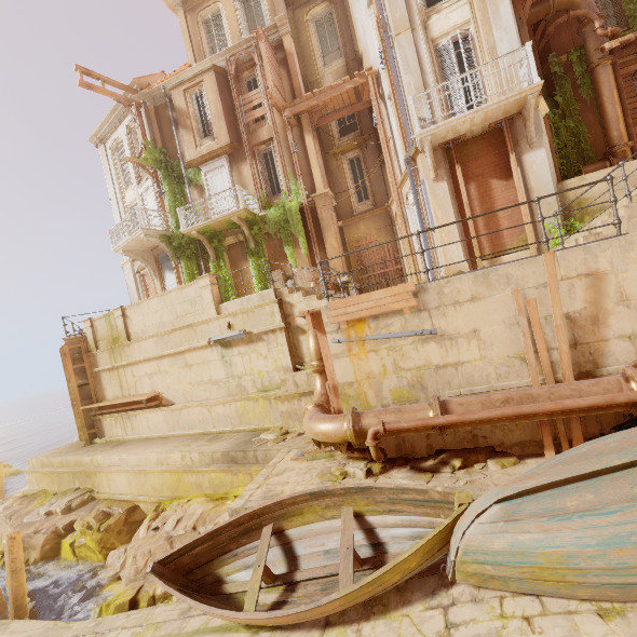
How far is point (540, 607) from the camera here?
12.0 feet

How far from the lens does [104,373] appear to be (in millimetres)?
15515

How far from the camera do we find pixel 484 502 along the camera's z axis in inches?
156

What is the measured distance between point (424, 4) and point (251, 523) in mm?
15926

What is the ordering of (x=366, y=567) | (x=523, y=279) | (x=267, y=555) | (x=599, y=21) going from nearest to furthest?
1. (x=366, y=567)
2. (x=267, y=555)
3. (x=523, y=279)
4. (x=599, y=21)

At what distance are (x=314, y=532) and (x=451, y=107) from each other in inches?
513

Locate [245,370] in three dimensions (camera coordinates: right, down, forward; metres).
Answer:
(-2.56, 1.85, 11.96)

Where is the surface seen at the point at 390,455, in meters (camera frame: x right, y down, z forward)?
(1.41, 2.70, 6.76)

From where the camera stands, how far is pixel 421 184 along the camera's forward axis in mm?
11795

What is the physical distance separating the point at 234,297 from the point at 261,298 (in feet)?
22.4

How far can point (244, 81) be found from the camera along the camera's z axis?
18193 mm

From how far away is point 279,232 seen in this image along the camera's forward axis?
1762 cm

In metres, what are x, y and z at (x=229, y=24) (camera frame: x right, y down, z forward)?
(-4.54, -14.85, 17.87)

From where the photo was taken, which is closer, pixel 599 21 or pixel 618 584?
pixel 618 584

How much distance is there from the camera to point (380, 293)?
664 centimetres

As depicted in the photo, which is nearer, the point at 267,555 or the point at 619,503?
the point at 619,503

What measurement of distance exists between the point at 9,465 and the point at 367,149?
3725 centimetres

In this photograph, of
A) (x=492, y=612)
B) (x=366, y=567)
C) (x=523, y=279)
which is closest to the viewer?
(x=492, y=612)

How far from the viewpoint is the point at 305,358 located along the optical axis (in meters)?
11.2

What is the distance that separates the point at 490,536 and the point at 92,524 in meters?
12.7

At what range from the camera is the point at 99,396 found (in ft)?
51.9

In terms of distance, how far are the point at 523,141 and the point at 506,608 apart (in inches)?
458

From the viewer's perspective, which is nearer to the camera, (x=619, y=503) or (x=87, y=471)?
(x=619, y=503)
